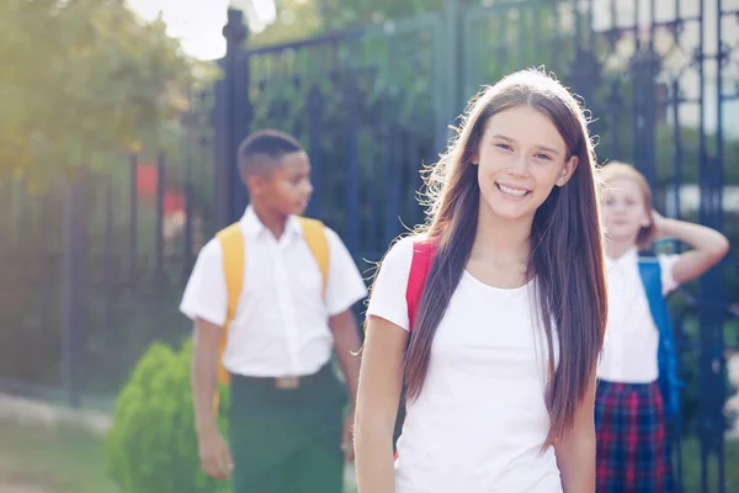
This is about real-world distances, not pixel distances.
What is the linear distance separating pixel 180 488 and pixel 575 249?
331cm

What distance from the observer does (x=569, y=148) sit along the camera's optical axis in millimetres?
2109

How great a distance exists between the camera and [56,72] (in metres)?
6.34

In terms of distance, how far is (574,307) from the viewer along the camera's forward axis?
6.88 ft

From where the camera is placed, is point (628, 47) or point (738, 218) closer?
point (628, 47)

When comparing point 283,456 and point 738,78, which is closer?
point 283,456

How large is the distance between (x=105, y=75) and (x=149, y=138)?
19.5 inches

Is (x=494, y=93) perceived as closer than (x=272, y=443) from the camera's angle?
Yes

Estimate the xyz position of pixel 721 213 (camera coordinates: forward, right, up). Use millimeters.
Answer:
(4527, 1609, 149)

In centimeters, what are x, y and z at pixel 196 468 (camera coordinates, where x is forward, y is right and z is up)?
(494, -86, -111)

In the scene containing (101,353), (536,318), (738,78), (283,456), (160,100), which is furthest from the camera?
(101,353)

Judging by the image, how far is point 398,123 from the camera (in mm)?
5586

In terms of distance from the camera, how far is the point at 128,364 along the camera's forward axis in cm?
849

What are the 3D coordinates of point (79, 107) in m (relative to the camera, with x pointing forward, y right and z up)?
(6.45, -1.89, 0.90)

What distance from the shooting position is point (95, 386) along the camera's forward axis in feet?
28.4

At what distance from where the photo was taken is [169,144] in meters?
6.79

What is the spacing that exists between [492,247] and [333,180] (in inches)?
152

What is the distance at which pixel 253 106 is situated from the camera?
20.5ft

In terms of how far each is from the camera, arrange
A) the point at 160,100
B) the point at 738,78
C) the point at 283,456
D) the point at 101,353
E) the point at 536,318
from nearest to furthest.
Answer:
the point at 536,318, the point at 283,456, the point at 738,78, the point at 160,100, the point at 101,353

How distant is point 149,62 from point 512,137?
4788 millimetres

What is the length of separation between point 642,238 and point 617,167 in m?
0.33

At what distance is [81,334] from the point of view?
27.5 ft

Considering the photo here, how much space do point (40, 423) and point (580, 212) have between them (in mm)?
6924
